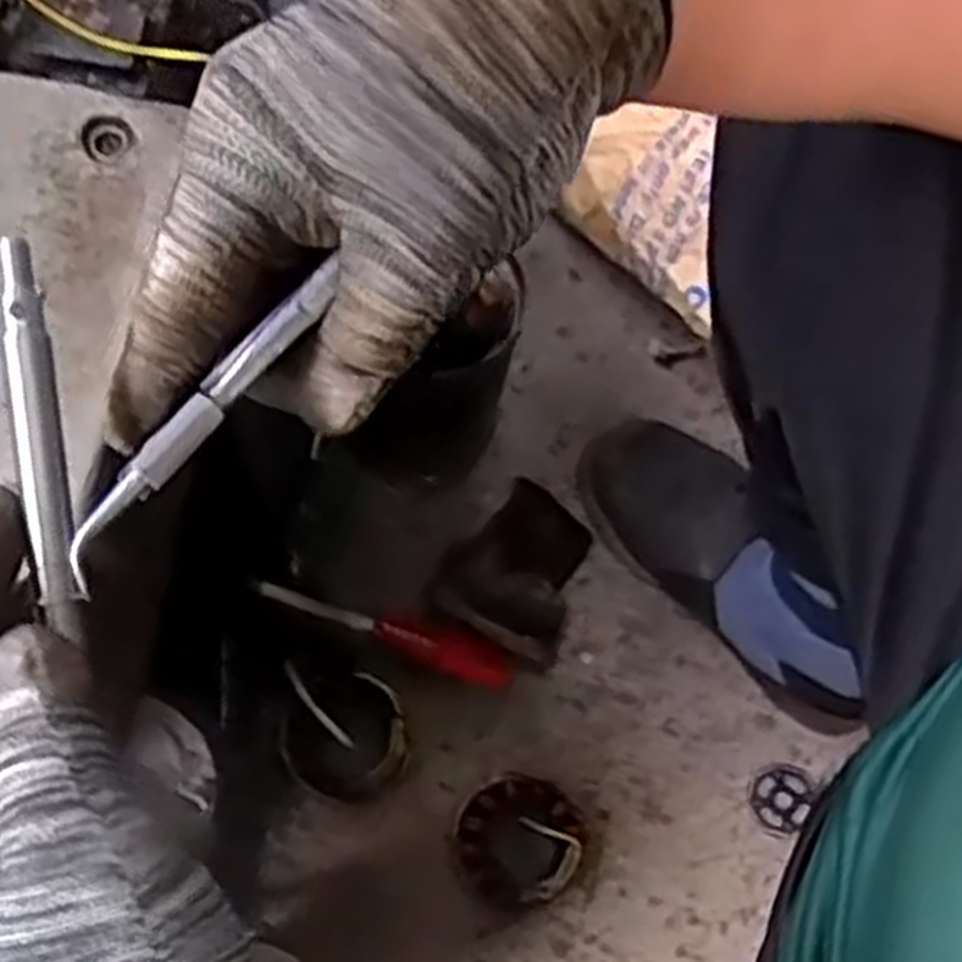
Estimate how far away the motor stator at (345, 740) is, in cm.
78.9
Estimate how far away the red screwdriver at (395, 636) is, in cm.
82.3
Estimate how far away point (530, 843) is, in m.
0.755
